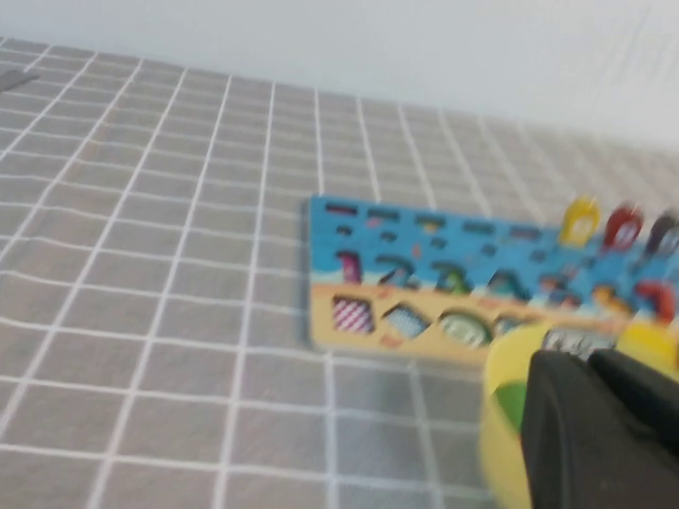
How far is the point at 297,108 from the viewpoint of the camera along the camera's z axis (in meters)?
0.70

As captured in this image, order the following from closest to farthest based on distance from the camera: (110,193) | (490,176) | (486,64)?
(110,193) < (490,176) < (486,64)

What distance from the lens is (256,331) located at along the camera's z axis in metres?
0.37

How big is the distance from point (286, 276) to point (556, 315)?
18.2cm

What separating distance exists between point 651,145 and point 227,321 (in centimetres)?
64.7

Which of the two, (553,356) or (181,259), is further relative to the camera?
(181,259)

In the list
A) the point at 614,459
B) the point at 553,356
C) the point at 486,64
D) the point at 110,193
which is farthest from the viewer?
the point at 486,64

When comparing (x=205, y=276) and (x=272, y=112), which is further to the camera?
(x=272, y=112)

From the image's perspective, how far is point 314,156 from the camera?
60.0 centimetres

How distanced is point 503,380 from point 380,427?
6.8cm

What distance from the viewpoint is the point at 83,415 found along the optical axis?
297 mm

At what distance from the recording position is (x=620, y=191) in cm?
66.6

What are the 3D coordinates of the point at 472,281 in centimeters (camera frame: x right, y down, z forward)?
(9.1, 1.5, 45.1)

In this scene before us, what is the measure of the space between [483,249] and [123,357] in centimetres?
28.0

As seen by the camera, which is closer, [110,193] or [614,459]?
[614,459]

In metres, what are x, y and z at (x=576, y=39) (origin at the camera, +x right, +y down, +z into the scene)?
(0.266, -0.251, 0.739)

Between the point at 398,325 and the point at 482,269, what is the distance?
0.349 ft

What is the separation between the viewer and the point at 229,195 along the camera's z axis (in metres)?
0.51

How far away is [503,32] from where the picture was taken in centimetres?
73.1

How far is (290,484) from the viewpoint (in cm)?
28.5

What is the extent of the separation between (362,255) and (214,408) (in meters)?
0.17

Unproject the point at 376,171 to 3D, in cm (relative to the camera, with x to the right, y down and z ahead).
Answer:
(3.2, -8.3, 59.6)

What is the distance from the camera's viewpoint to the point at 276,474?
0.944 ft
